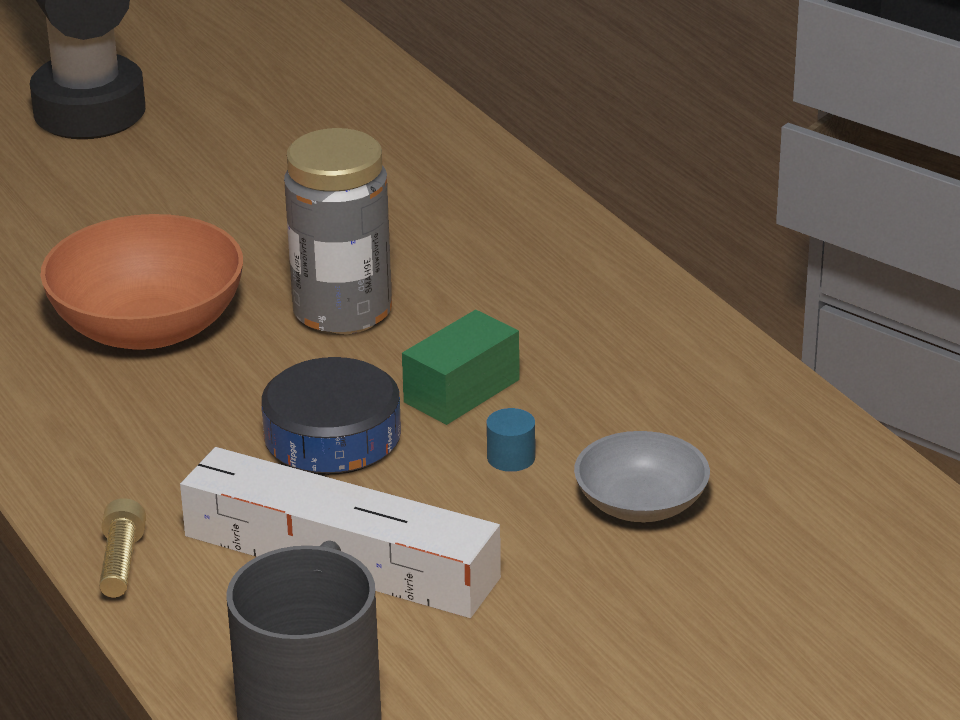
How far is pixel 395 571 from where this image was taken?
1.437 m

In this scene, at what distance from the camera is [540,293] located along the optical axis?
1717 millimetres

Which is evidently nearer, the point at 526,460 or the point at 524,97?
the point at 526,460

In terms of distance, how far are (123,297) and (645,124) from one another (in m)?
2.028

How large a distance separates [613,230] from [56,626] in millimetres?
1161

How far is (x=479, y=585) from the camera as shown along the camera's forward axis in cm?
143.1

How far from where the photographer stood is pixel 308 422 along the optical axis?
5.030ft

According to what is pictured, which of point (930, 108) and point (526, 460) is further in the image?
point (930, 108)

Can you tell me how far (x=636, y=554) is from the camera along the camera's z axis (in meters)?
1.478

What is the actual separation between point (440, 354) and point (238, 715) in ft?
1.075

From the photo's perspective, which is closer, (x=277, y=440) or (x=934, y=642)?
(x=934, y=642)

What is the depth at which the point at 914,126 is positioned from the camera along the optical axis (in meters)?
2.663

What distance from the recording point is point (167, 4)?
2100mm

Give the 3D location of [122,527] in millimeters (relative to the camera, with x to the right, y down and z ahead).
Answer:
(-207, 97, 1475)

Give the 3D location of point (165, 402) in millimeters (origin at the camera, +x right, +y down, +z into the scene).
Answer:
(-200, 27, 1615)

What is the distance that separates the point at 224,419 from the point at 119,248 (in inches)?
7.36

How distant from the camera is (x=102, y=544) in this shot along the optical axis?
4.899 ft
